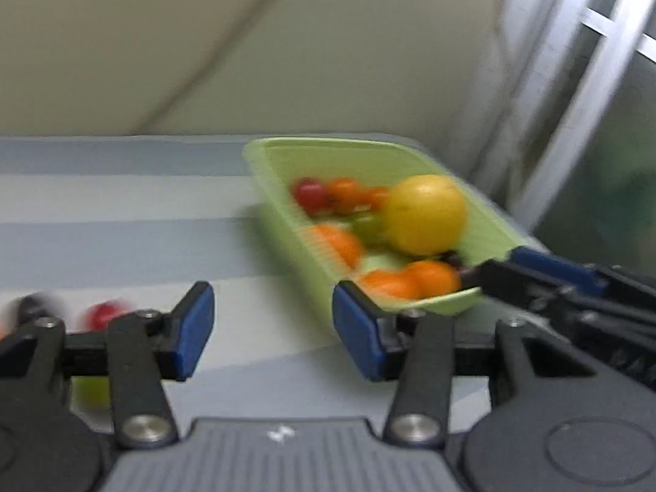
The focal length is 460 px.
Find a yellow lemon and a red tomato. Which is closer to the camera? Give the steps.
Yellow lemon: pixel (423, 214), depth ≈ 30.6 cm
Red tomato: pixel (308, 192), depth ≈ 34.2 cm
Depths: 30.6 < 34.2
Closer to the camera: yellow lemon
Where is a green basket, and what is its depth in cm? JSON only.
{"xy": [291, 223], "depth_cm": 26.5}
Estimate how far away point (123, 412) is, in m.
0.063
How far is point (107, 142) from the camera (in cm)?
38.7
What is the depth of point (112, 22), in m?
0.345
